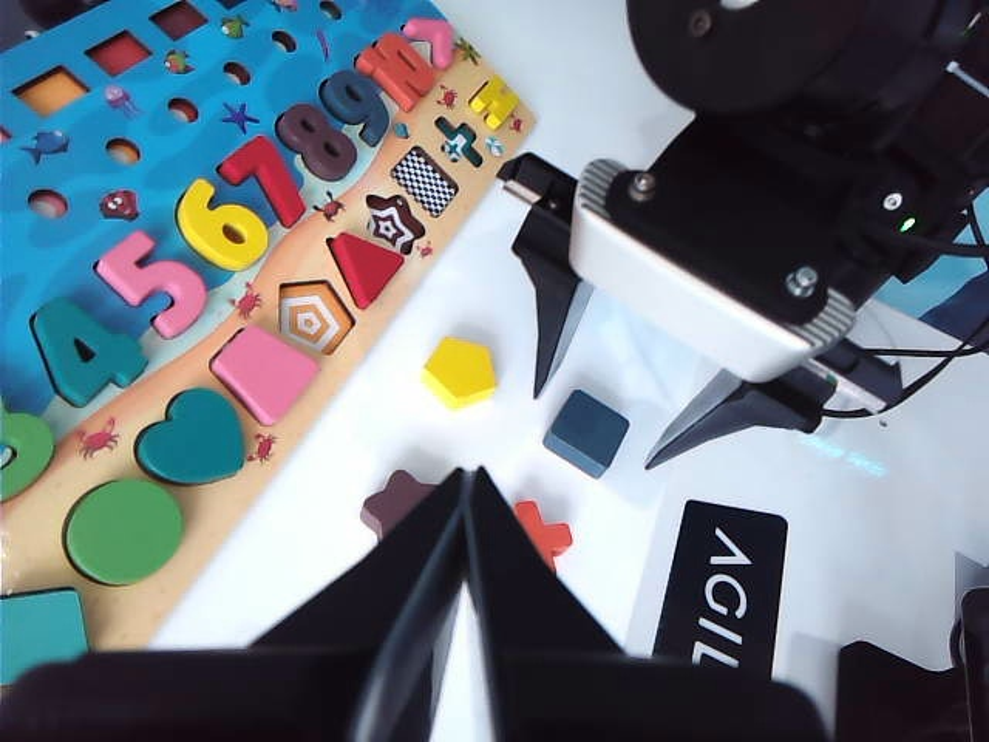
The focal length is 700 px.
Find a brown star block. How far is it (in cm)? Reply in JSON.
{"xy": [404, 493], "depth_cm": 29.8}
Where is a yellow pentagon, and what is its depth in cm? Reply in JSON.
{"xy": [458, 371], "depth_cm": 33.9}
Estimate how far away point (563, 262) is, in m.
0.24
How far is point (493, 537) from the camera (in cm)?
9.1
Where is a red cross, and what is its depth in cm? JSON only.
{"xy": [550, 540], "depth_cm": 30.5}
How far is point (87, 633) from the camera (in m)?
0.23
